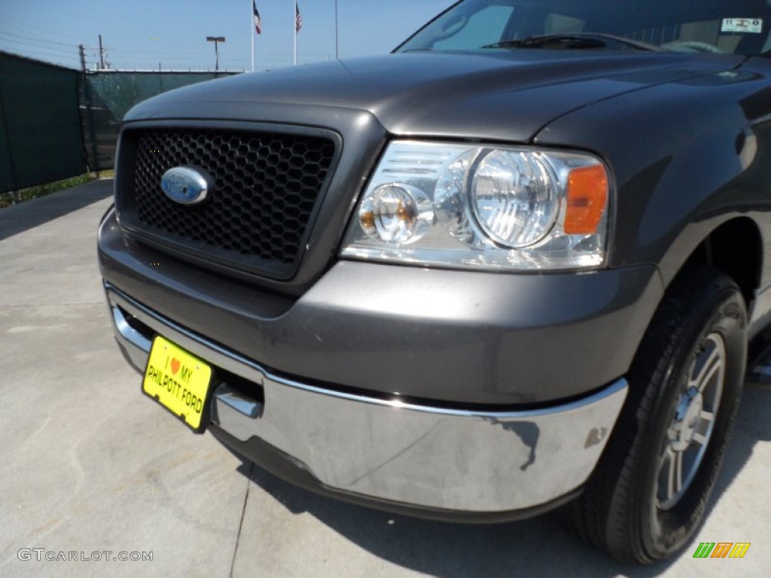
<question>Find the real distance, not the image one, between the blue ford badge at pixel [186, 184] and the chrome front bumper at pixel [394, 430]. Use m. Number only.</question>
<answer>0.95</answer>
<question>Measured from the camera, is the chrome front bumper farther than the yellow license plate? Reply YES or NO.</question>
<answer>NO</answer>
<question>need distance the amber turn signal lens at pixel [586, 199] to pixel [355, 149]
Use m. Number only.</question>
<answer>0.56</answer>
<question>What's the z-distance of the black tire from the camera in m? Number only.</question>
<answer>2.45</answer>
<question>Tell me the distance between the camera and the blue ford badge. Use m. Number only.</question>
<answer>2.55</answer>
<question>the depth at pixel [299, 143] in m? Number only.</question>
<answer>2.31</answer>
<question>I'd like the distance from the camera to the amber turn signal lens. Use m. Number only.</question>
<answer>2.09</answer>
